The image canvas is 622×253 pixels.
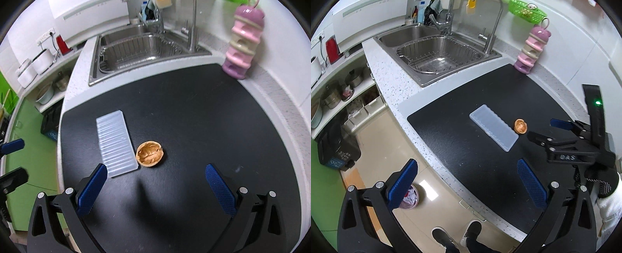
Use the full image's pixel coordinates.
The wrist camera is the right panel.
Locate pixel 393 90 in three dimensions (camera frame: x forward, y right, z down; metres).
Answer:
(0.256, -0.185, -0.091)

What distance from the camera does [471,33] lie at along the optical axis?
1.732ft

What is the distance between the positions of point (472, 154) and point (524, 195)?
13.8 centimetres

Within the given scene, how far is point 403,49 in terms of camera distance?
0.41m

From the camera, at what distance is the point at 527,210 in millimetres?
172

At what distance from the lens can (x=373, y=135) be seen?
95.9 cm

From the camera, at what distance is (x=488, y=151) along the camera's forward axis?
0.733 feet

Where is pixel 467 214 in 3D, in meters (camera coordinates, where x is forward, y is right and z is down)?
(0.790, 0.008, 0.723)

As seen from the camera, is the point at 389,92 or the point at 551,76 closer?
the point at 389,92

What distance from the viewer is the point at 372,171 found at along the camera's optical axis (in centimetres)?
79.2

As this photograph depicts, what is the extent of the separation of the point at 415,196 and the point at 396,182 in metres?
0.89

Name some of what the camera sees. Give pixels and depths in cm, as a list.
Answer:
- little trash bin (409, 198): 71.4 cm
- black mat (486, 165): 20.8 cm

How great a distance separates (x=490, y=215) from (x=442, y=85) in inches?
12.12

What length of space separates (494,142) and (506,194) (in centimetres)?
10.7

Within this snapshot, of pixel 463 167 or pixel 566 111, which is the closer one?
pixel 463 167

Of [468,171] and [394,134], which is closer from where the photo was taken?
[468,171]

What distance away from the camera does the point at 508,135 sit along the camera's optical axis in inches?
9.53

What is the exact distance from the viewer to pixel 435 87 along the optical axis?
281 millimetres
